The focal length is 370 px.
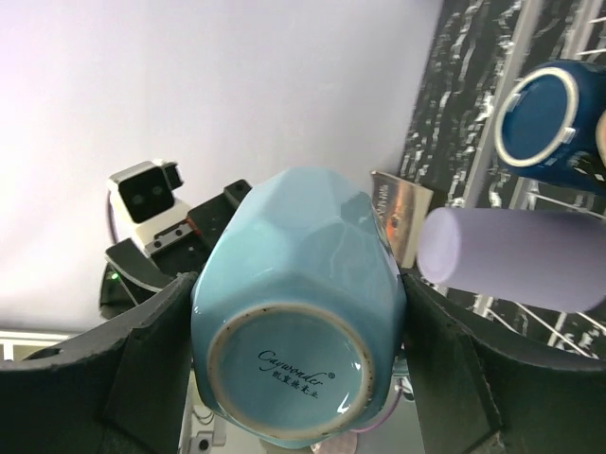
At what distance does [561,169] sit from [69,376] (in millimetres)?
290

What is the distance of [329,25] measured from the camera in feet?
2.31

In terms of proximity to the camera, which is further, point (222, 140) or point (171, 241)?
point (222, 140)

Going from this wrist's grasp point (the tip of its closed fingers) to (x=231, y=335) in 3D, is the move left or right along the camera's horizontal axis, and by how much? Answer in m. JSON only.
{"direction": "left", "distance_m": 0.018}

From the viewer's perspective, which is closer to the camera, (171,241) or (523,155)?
(523,155)

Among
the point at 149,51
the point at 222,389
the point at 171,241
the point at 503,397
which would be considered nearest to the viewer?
the point at 503,397

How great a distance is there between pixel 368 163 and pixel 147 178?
58.2cm

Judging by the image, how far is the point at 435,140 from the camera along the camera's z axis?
0.65 metres

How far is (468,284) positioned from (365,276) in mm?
201

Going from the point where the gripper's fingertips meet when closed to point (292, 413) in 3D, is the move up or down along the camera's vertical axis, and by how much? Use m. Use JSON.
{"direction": "down", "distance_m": 0.033}

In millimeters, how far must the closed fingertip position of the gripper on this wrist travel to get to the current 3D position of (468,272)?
167

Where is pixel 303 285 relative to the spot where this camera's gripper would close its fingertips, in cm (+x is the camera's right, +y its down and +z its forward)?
(0.1, -0.5, -5.4)

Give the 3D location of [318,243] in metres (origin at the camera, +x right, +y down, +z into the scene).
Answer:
(0.003, 0.004, 0.107)

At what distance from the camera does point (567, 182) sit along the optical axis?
25.8 centimetres

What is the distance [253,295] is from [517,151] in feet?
0.85

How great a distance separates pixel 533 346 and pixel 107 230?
0.85 m

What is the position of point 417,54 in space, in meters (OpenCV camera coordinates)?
(0.223, -0.358, 0.745)

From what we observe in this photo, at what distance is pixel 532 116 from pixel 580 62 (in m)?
0.04

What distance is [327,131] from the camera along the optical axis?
77.7cm

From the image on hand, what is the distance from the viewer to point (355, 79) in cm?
74.7

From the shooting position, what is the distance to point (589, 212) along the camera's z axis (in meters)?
0.35

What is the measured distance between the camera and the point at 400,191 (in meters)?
0.70

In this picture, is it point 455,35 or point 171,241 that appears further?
point 455,35

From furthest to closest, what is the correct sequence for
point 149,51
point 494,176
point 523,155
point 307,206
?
point 149,51 > point 494,176 > point 523,155 > point 307,206

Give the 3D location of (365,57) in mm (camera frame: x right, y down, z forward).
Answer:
(116, -346, 734)

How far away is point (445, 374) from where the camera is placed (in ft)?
0.30

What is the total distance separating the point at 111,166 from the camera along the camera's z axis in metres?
0.74
